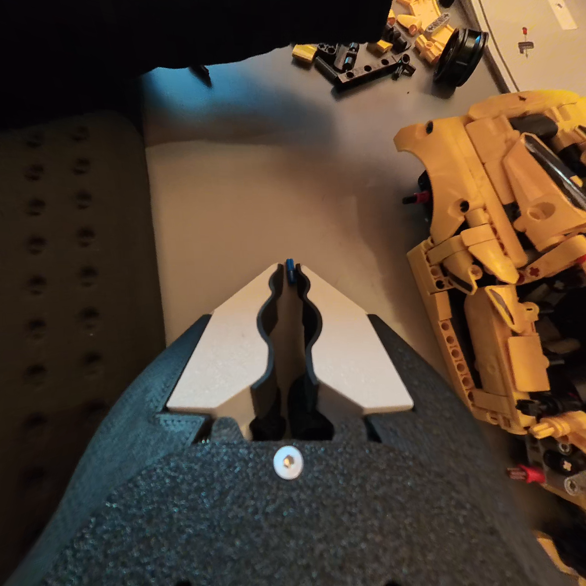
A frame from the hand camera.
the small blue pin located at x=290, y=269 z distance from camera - 15.1 centimetres
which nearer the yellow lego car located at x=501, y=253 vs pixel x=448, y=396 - pixel x=448, y=396
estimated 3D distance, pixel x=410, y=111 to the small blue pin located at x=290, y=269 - 16.0 centimetres
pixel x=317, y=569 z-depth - 3.8 centimetres
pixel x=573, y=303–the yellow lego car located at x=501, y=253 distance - 5.2 centimetres
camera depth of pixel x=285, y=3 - 11.3 centimetres
